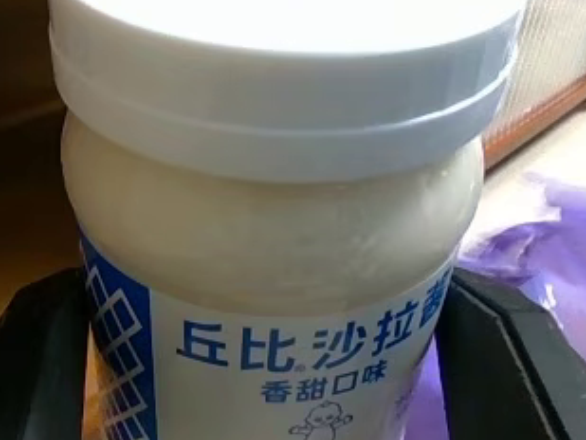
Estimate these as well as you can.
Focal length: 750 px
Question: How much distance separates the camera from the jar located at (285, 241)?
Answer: 7.7 cm

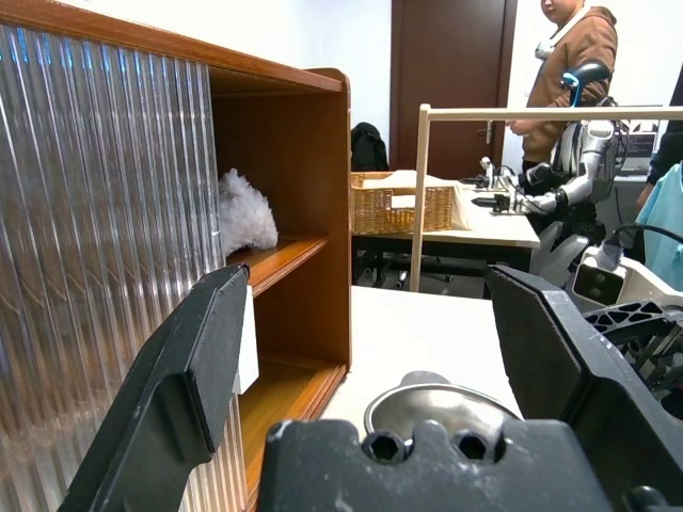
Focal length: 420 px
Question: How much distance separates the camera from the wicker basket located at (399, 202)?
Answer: 116.4 cm

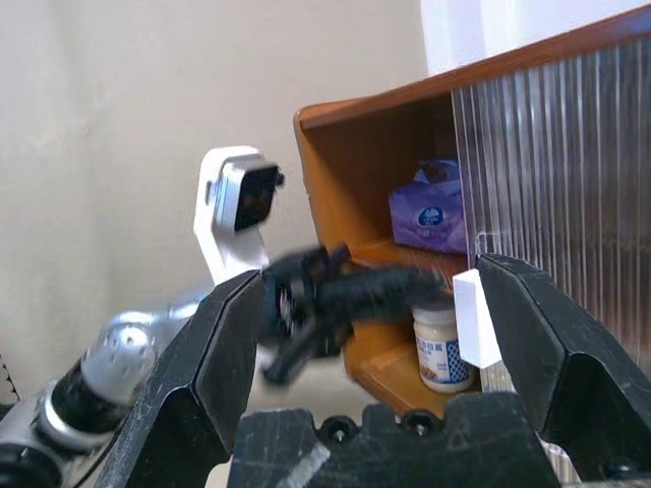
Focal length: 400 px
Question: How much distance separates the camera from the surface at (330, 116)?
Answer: 37.6 cm

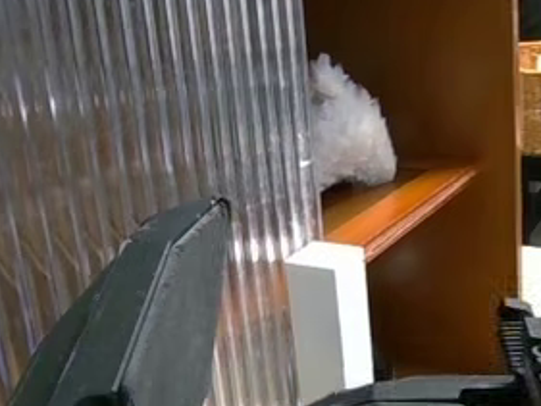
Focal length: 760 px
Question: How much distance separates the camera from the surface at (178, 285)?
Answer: 9.1 cm

